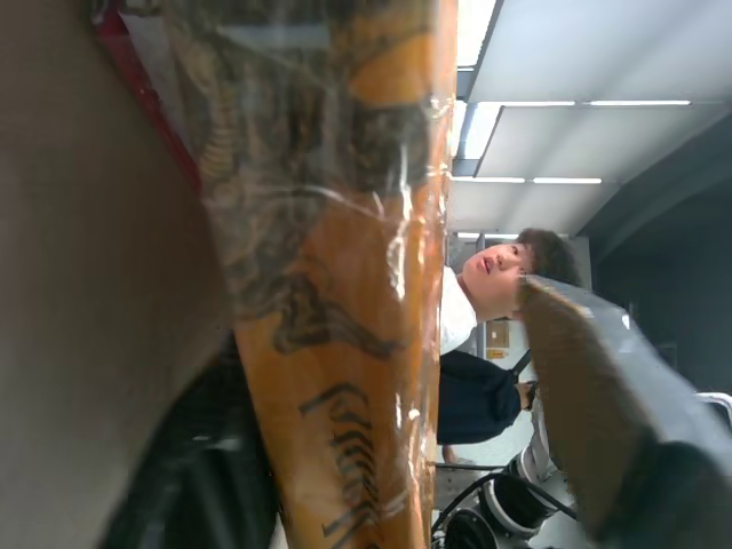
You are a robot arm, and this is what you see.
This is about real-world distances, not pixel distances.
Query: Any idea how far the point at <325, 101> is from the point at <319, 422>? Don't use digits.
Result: Four centimetres.
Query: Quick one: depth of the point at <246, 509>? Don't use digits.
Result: Six centimetres.
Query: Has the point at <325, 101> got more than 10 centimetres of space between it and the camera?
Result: No.
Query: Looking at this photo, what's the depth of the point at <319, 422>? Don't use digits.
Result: Six centimetres.
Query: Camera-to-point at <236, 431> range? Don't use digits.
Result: Six centimetres.
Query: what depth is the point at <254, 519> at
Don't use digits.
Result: Six centimetres.
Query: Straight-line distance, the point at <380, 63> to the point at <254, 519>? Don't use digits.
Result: Seven centimetres.
